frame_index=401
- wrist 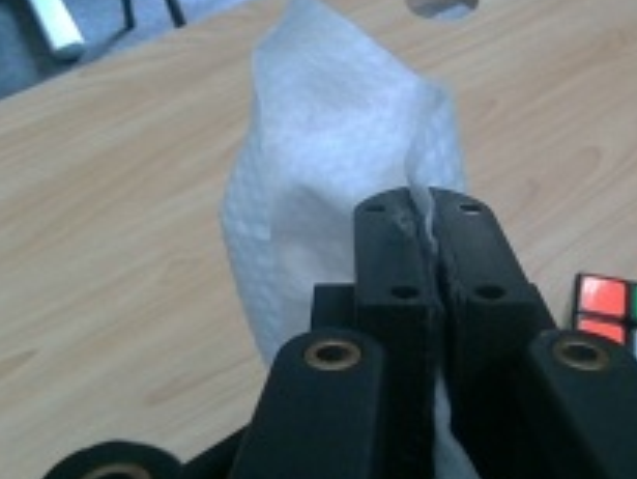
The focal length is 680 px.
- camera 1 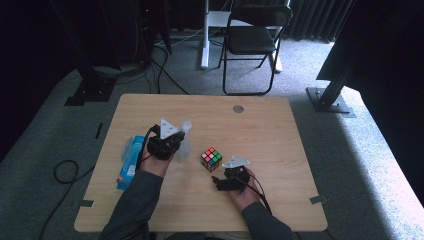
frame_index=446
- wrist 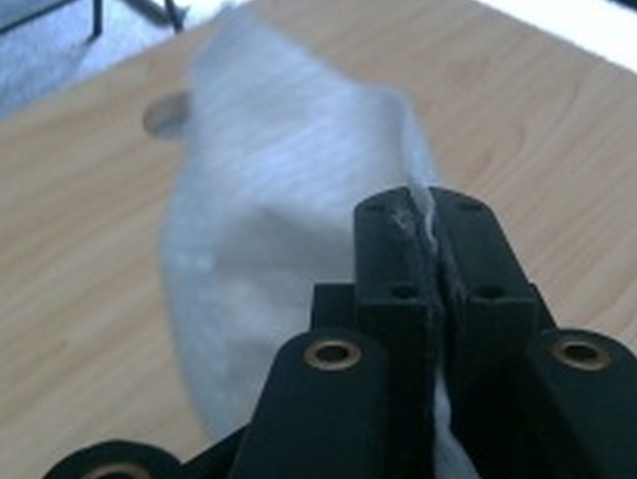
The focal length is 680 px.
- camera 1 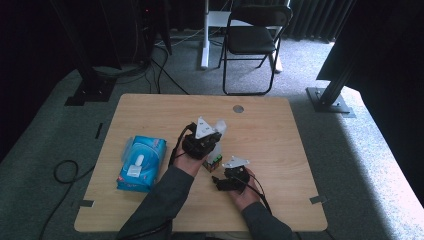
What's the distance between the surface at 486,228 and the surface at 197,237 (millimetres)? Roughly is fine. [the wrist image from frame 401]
263
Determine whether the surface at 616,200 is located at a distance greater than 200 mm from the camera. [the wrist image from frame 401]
yes
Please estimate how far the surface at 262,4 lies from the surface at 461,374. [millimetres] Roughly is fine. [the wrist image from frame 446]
494
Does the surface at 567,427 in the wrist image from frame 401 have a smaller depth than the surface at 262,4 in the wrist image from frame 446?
yes
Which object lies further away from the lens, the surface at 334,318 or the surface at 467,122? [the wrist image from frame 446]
surface at 467,122
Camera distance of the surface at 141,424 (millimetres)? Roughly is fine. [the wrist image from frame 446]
299
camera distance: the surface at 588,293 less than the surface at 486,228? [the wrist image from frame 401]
no
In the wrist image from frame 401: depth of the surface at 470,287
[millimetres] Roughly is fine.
81
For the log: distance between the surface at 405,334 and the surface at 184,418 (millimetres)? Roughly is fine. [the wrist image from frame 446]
240
